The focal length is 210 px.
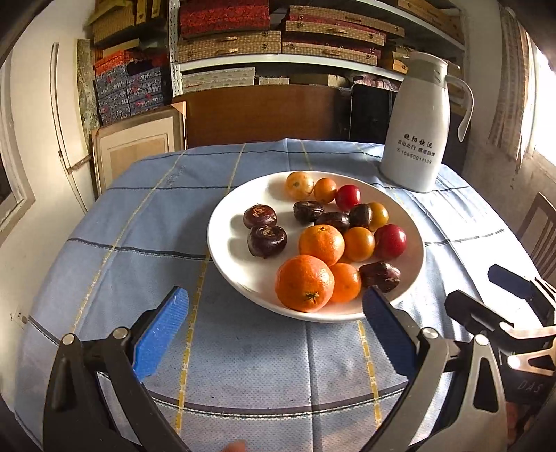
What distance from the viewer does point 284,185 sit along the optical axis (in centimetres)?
33.1

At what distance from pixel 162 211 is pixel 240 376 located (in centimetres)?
27.3

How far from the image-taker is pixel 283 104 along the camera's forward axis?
38.16 inches

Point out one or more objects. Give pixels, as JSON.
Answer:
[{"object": "plate", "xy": [230, 257]}]

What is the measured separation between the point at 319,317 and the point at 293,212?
0.586ft

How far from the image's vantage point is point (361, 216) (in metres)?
0.233

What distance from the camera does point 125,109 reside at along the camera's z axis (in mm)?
918

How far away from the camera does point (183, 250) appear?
0.250 m

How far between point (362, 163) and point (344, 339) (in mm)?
412

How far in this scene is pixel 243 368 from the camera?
14.9 centimetres

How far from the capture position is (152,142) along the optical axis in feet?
3.083

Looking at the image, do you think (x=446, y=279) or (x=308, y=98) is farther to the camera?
(x=308, y=98)

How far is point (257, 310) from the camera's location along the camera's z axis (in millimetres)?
193

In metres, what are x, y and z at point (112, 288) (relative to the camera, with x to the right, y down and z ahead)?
(-0.198, 0.072, 0.197)

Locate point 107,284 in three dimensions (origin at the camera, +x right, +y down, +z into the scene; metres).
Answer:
(-0.208, 0.070, 0.199)

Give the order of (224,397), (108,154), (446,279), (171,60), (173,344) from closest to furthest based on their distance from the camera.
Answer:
(224,397) < (173,344) < (446,279) < (171,60) < (108,154)

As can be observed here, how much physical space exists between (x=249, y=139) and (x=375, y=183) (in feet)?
2.779

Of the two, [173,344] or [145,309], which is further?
[145,309]
